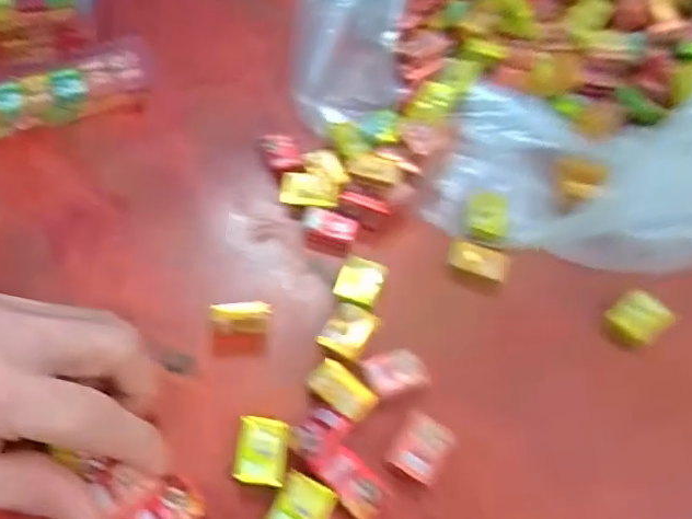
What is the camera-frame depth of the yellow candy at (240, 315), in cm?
28.2
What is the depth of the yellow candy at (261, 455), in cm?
24.8
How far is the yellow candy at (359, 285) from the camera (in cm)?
29.6
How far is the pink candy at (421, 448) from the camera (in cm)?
24.7
